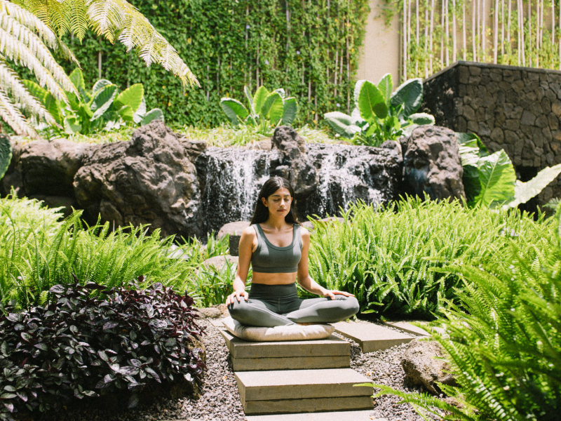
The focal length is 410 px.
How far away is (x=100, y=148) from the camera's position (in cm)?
631

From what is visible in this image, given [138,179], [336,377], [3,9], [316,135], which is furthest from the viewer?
[316,135]

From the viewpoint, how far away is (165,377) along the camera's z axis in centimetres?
225

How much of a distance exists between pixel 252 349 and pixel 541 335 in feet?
5.27

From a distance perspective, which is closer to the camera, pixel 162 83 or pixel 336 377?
pixel 336 377

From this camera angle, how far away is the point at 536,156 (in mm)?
8547

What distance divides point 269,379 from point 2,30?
314 cm

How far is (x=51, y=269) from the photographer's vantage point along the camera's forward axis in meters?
2.40

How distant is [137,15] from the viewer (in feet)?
11.9

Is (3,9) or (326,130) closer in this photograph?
(3,9)

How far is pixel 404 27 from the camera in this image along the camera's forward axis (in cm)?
1119

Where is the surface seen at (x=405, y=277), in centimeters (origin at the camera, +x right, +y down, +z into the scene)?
(103, 55, 341)

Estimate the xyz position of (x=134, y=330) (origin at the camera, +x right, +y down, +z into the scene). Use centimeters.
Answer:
(-79, 65, 223)

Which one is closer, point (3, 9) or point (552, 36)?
point (3, 9)

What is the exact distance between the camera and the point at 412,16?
37.0 feet

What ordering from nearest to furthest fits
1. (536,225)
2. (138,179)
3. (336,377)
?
1. (336,377)
2. (536,225)
3. (138,179)

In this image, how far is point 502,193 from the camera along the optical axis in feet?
22.4

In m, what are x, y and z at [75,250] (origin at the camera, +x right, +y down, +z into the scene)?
(-1.25, 0.25, 2.51)

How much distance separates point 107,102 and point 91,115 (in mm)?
386

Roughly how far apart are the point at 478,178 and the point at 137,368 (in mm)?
6478

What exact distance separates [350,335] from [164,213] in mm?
3860

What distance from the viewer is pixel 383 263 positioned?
354 centimetres

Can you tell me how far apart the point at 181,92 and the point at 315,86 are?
11.5ft
